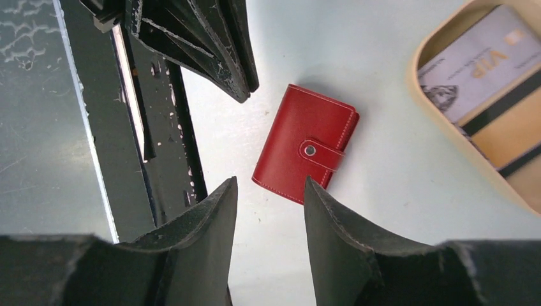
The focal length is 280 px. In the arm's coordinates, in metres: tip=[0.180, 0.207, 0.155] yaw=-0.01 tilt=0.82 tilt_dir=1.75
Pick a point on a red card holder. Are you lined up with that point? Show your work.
Red card holder: pixel (316, 120)
Where the gripper would land if lowered straight down: (295, 160)
Offset right in the image ~ 0.020 m
Offset up in the image ~ 0.037 m
Image right, in the arm's axes = (cos(yaw), sin(yaw)) = (cos(-0.01), sin(-0.01)) = (1.000, -0.010)
Image up, in the arm's axes = (-sin(yaw), cos(yaw)) = (0.010, 1.000)
Move = offset right * image right + offset up * image up = 0.020 * (1.000, -0.010) + 0.037 * (0.010, 1.000) = (0.020, 0.037) m
New position = tip + move = (0.180, 0.207) + (0.020, 0.037) = (0.200, 0.244) m
Length of the move = sqrt(0.020**2 + 0.037**2) = 0.042 m
Lined up (within 0.02 m)? 0.042 >= 0.02, so no
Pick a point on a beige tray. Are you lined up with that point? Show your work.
Beige tray: pixel (442, 38)
Where the gripper would land if lowered straight down: (295, 160)
Offset right in the image ~ 0.122 m
Offset up in the image ~ 0.104 m
Image right, in the arm's axes = (cos(yaw), sin(yaw)) = (cos(-0.01), sin(-0.01)) = (1.000, -0.010)
Image up, in the arm's axes = (-sin(yaw), cos(yaw)) = (0.010, 1.000)
Move = offset right * image right + offset up * image up = 0.122 * (1.000, -0.010) + 0.104 * (0.010, 1.000) = (0.123, 0.103) m
New position = tip + move = (0.180, 0.207) + (0.123, 0.103) = (0.303, 0.310) m
Length of the move = sqrt(0.123**2 + 0.103**2) = 0.160 m
Lined up (within 0.02 m)? 0.160 >= 0.02, so no
